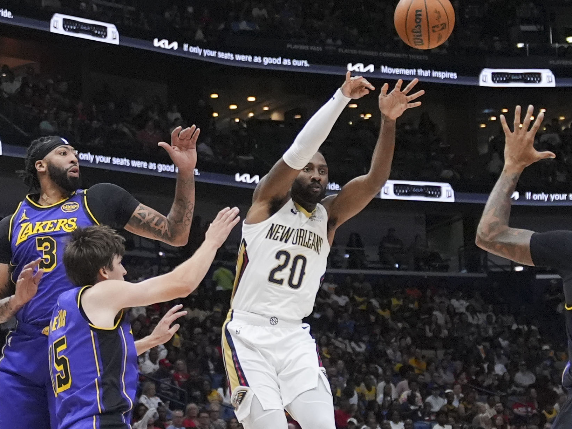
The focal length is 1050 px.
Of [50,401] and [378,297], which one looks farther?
[378,297]

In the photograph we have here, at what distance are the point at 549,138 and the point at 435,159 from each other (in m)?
3.84

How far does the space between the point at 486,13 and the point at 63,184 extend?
81.1 ft

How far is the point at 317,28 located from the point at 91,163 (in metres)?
8.10

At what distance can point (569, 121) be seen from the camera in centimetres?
3104

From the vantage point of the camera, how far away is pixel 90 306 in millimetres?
4971

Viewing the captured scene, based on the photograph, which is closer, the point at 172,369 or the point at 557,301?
the point at 172,369

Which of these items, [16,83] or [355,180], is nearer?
[355,180]

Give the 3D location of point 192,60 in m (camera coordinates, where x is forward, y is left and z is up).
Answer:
(27.39, 2.40, 3.97)

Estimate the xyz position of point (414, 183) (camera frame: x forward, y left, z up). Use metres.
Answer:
(25.86, -3.17, 0.77)

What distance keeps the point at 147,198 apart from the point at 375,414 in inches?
422

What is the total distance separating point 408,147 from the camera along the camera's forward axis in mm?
27389

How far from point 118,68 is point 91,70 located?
2.58ft

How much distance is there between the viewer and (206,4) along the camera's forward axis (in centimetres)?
2744

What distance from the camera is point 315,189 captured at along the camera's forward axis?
6437mm

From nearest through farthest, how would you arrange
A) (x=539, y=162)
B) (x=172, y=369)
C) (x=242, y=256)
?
(x=242, y=256)
(x=172, y=369)
(x=539, y=162)

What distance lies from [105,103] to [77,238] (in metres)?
19.8

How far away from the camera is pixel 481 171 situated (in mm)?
28368

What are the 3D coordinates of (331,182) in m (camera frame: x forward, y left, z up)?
(25.00, -1.08, 0.77)

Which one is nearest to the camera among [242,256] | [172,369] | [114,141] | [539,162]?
[242,256]

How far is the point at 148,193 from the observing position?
86.1 feet

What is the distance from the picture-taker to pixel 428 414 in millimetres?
19019

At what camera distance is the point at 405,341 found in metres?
22.2
